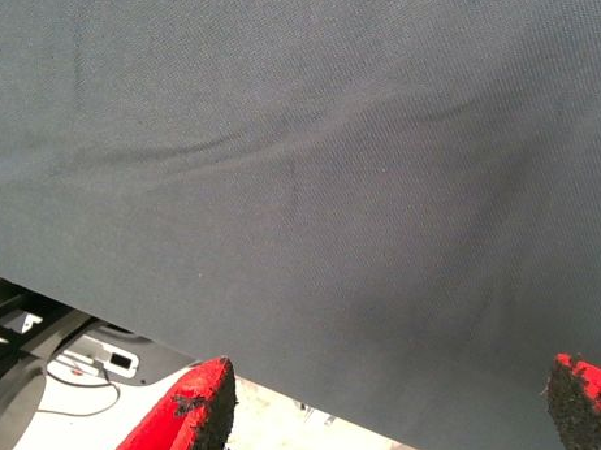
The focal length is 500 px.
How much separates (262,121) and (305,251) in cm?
4.9

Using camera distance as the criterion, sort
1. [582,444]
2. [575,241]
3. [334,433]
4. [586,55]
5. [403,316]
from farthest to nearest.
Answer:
[334,433], [403,316], [575,241], [586,55], [582,444]

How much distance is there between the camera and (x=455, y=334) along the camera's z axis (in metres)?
0.191

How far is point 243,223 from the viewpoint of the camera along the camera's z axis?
185mm

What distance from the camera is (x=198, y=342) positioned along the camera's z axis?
208 millimetres

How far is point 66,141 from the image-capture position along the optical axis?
0.182 metres

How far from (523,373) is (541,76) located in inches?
4.59

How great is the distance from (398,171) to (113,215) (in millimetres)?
105

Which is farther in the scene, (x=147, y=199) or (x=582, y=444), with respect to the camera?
(x=147, y=199)

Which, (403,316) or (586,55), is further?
(403,316)

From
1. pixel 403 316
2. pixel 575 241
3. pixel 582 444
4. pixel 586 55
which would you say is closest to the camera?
pixel 582 444

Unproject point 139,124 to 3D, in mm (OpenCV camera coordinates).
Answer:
(-54, -34, 176)

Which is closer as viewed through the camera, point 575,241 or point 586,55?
point 586,55

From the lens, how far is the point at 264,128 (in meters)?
0.171

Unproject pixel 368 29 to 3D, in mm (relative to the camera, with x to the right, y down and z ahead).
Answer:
(21, -59, 154)

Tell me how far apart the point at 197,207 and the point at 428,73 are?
0.092 metres

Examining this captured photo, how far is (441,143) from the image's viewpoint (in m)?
0.164

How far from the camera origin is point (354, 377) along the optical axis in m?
0.206

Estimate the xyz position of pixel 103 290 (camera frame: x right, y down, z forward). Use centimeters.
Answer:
(-7.8, 2.6, 20.4)

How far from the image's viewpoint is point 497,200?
0.553 ft

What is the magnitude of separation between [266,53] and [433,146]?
61 millimetres

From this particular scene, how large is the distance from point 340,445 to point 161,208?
1596 millimetres

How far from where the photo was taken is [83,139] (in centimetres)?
18.1
